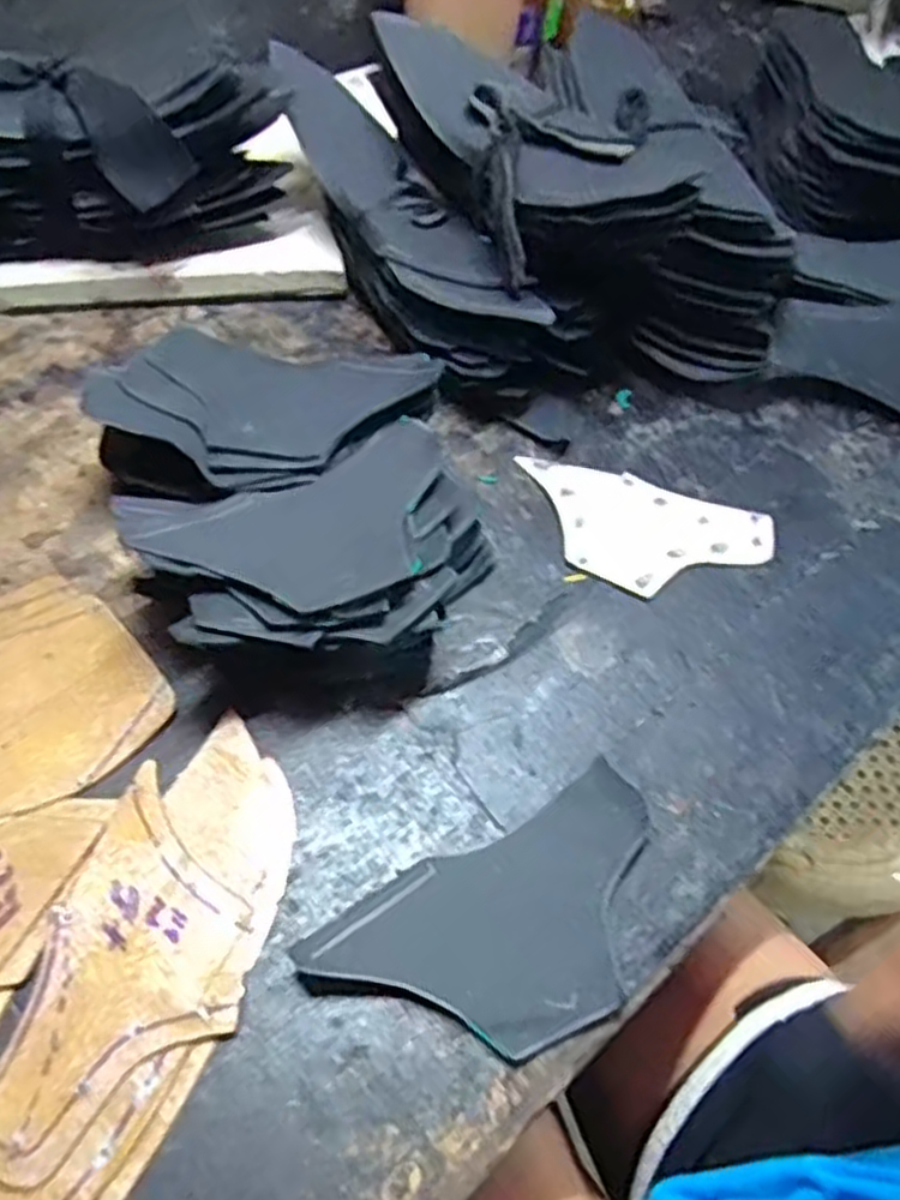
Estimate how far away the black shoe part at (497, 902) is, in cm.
35.2
